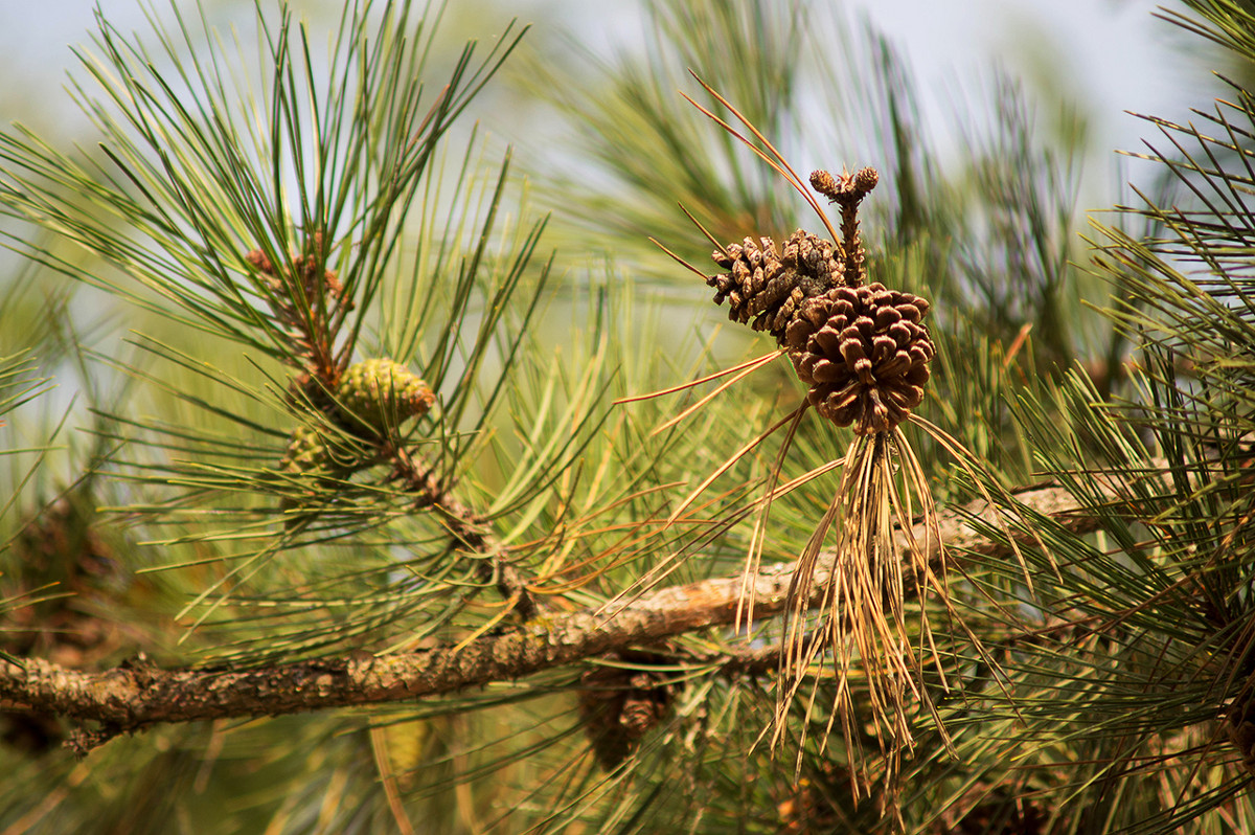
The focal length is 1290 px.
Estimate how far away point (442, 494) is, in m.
0.57
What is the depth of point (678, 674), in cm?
65.8
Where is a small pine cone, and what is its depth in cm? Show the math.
Location: (862, 354)
Opposite edges: (833, 290), (895, 426)
Size in the image = √((895 - 833)² + (426 - 290)²) = 149 px
Physical size ≈ 5.2 cm
Depth = focal length × physical size / size in the image = 1290 × 5.2 / 149 = 45.0 cm
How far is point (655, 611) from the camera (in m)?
0.56
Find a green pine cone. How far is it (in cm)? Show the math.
Location: (382, 395)
Opposite edges: (335, 391), (434, 397)
Size in the image = √((434 - 335)² + (397 - 391)²) = 99 px
Physical size ≈ 4.1 cm
Depth = focal length × physical size / size in the image = 1290 × 4.1 / 99 = 53.4 cm
